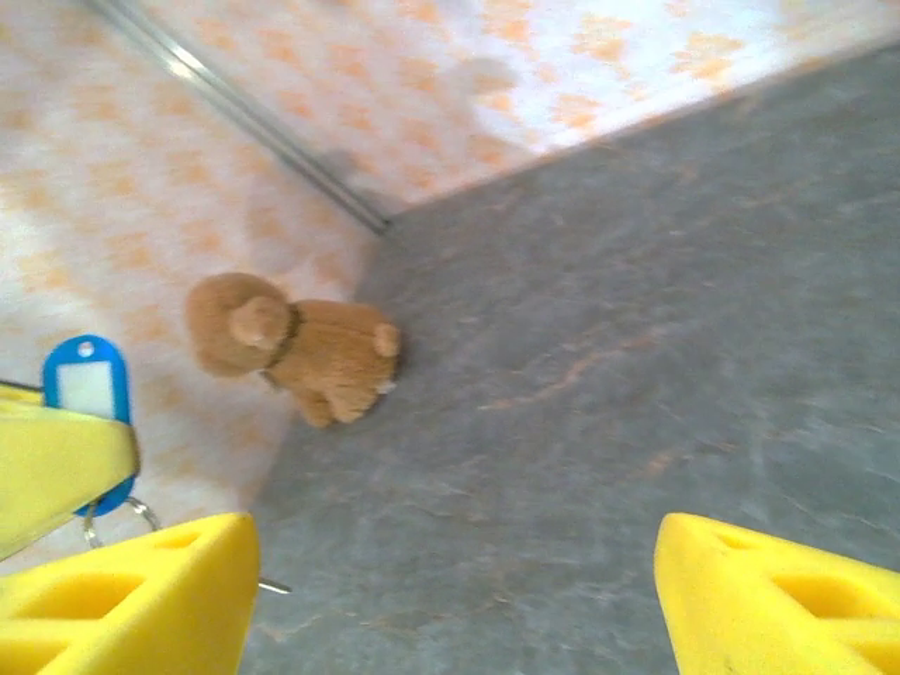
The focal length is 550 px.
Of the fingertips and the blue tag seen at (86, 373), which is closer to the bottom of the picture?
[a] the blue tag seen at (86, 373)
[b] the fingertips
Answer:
b
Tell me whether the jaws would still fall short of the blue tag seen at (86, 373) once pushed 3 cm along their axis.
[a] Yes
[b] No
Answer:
a
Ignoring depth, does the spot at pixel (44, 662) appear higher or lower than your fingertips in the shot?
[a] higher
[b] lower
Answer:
b
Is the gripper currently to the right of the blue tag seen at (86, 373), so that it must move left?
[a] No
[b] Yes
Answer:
b
